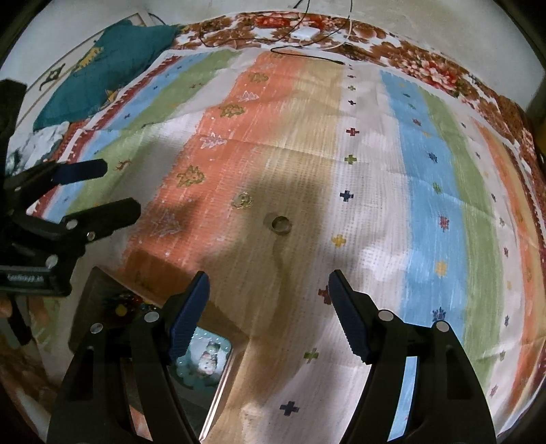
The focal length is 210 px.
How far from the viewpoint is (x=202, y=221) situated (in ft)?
0.718

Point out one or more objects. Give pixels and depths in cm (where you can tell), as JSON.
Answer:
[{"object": "jewelry box", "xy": [113, 301], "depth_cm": 15.4}, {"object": "plain ring", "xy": [281, 224]}, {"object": "tin lid", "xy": [205, 355], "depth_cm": 15.7}]

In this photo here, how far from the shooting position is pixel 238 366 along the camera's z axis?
153 millimetres

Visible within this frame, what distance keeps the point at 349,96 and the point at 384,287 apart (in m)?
0.343

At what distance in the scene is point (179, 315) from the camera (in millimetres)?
76

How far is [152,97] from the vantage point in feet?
1.185

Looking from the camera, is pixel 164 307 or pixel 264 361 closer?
pixel 164 307

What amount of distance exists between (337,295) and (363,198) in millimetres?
155

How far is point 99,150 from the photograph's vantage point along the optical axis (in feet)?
0.948

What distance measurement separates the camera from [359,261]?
0.635 feet

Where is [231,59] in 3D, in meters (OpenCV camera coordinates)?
(-0.108, -0.427, 0.416)

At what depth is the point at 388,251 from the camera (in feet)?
0.640

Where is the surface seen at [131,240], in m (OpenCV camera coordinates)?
(-0.167, 0.020, 0.207)

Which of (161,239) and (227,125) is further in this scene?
(227,125)

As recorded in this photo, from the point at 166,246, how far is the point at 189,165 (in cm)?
11.3

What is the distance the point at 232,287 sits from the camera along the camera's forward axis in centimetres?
18.9

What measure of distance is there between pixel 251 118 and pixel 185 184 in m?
0.143

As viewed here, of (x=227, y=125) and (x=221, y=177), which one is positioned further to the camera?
(x=227, y=125)
